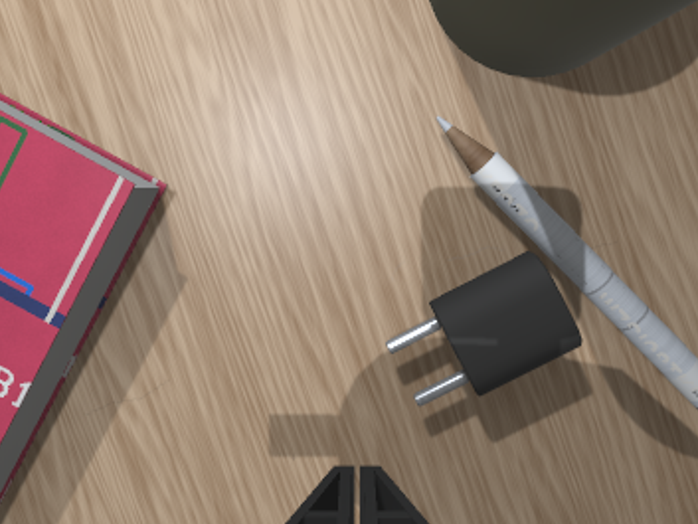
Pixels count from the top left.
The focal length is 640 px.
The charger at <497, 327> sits 7.5 inches from the camera.
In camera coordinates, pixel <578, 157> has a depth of 8.1 inches.
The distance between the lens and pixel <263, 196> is 8.3 inches.
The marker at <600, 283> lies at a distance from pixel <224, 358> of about 4.9 inches.
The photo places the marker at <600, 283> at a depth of 7.8 inches.
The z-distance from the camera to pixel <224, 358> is 8.5 inches.
